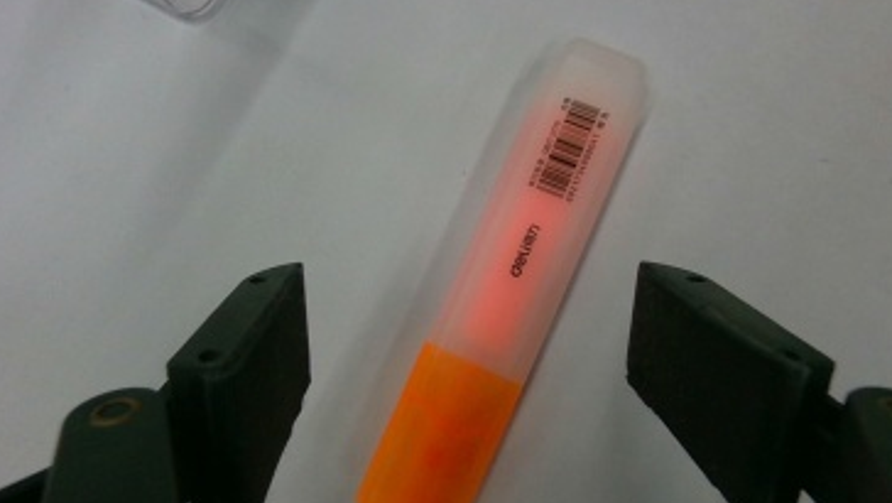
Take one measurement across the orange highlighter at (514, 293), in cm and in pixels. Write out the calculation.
Real size ≈ 2.4 cm
Endpoints: (460, 270), (554, 311)
Size in the image = √((554 - 460)² + (311 - 270)²) = 103 px
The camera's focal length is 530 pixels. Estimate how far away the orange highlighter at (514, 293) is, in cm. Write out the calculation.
Distance = focal length × real size / size in the image = 530 × 2.4 / 103 = 12.3 cm
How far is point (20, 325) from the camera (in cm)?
14.6
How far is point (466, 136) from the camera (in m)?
0.14
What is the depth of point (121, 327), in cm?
14.3
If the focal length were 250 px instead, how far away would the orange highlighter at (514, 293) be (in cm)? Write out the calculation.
Distance = focal length × real size / size in the image = 250 × 2.4 / 103 = 5.8 cm
